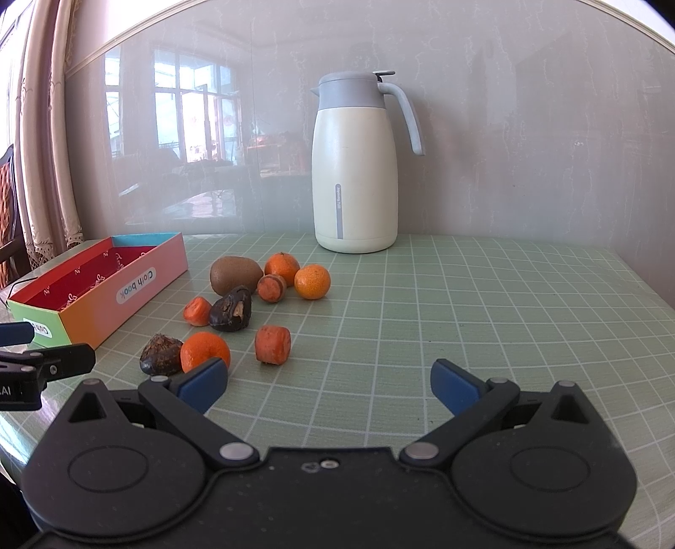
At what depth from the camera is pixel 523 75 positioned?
381 millimetres

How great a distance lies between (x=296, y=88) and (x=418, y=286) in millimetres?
418

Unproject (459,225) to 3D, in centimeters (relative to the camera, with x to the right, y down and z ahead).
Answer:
(23.5, -11.2, 53.2)

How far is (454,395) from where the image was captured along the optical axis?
0.106 meters

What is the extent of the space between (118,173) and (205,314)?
63.3 cm

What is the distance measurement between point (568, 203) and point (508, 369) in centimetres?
44.5

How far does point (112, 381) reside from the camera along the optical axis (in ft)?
0.735

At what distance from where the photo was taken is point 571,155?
41.5cm

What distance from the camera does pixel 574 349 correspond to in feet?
0.735

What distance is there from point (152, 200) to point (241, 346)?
1.893 feet

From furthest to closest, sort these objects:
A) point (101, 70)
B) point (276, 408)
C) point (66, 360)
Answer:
point (101, 70) > point (276, 408) > point (66, 360)

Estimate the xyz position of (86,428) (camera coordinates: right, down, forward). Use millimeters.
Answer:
(-57, 33, 52)

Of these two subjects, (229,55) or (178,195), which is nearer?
(229,55)

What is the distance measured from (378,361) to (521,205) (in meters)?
0.443

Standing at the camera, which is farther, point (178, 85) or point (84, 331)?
point (178, 85)

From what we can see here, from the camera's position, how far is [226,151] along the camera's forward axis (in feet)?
1.866

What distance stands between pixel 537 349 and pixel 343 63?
52.3 cm

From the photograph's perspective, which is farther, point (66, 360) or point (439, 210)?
point (439, 210)

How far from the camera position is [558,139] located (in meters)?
0.412

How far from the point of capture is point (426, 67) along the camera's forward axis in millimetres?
424

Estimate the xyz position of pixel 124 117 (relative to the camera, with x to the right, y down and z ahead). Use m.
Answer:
(-0.508, -0.421, 0.572)

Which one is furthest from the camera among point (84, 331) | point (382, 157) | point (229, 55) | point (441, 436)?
point (229, 55)

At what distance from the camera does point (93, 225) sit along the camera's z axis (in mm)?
732
